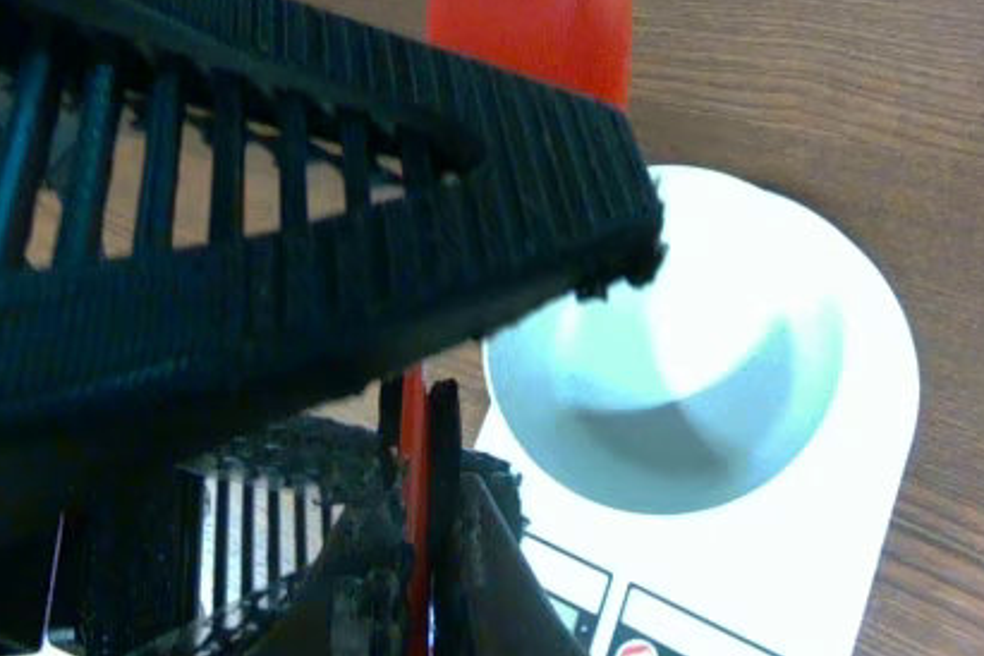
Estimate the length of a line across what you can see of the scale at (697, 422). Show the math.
Actual size ≈ 14.6 cm
Opposite edges: (495, 401), (912, 432)
Apparent size = √((912 - 495)² + (432 - 401)²) = 418 px
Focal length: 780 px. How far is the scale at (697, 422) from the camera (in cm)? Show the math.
Distance = focal length × actual size / apparent size = 780 × 14.6 / 418 = 27.2 cm
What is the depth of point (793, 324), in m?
0.281
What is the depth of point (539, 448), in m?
0.273
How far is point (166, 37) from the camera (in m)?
0.063
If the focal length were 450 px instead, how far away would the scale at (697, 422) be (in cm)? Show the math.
Distance = focal length × actual size / apparent size = 450 × 14.6 / 418 = 15.7 cm
